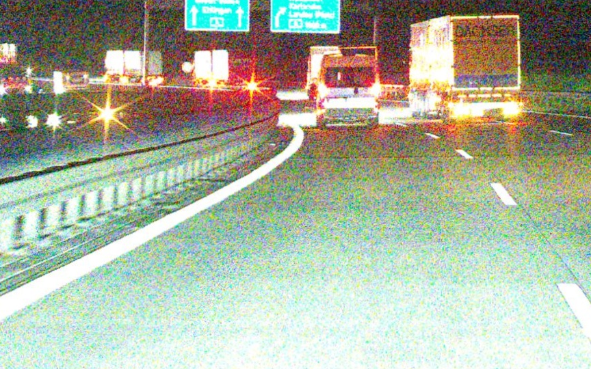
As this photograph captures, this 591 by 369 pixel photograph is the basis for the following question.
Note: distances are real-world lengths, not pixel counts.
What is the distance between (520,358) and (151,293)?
183 inches

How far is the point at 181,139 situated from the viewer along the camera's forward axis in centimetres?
3029

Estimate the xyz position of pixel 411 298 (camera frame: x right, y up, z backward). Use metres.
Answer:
(0.83, -0.81, -16.85)

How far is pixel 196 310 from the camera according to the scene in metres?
16.0

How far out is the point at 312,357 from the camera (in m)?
13.4

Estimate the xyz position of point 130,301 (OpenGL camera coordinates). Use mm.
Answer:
(-1156, -821, -16616)

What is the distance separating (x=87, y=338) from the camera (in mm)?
14150

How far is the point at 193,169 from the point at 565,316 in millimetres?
18906

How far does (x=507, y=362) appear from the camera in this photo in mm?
13072

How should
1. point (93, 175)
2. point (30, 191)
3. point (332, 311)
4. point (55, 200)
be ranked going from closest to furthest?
point (332, 311) → point (30, 191) → point (55, 200) → point (93, 175)

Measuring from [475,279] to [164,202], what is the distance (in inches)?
470

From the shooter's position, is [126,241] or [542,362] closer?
[542,362]

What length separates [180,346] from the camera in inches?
544

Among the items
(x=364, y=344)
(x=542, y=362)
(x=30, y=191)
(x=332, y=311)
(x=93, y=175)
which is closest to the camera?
(x=542, y=362)

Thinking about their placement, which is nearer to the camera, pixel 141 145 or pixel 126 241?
pixel 126 241

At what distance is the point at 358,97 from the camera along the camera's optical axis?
76.9 meters

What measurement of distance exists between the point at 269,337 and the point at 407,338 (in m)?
0.83

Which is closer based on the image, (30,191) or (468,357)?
(468,357)

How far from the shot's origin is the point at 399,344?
14029mm

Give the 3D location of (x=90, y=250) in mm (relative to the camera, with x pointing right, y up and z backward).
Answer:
(-1899, -606, -21926)

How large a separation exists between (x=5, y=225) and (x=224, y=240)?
4728 millimetres

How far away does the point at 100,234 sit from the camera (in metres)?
23.9

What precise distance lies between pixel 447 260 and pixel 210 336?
6516 millimetres
